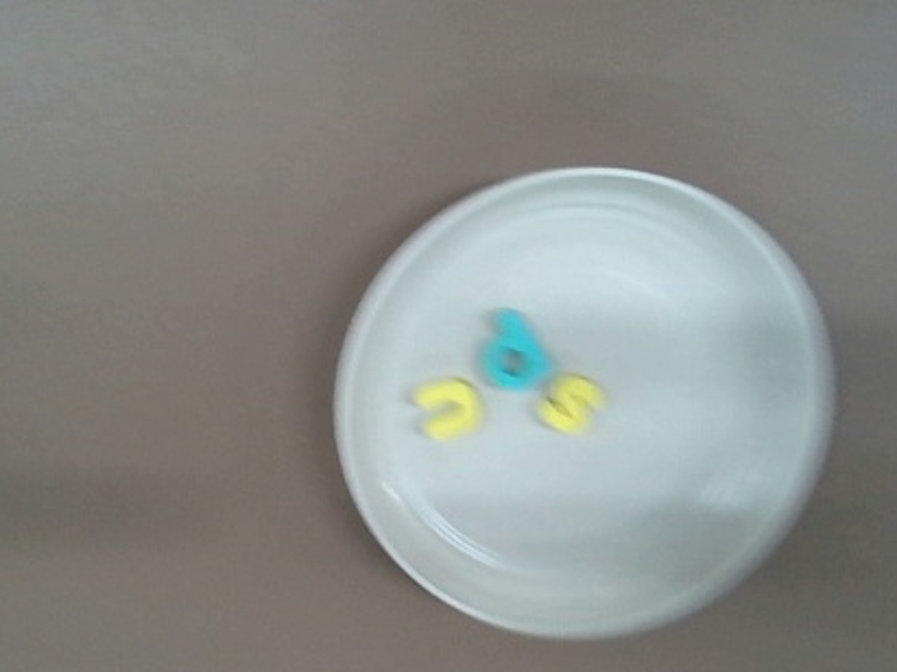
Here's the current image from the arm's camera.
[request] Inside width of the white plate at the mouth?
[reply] 189 millimeters
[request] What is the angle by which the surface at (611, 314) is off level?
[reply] 0 degrees
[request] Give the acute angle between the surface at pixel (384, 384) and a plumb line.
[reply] 70 degrees
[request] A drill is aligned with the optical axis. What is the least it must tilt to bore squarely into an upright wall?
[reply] 79 degrees
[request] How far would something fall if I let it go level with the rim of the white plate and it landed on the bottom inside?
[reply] 17 millimeters
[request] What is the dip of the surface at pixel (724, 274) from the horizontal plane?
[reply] 26 degrees
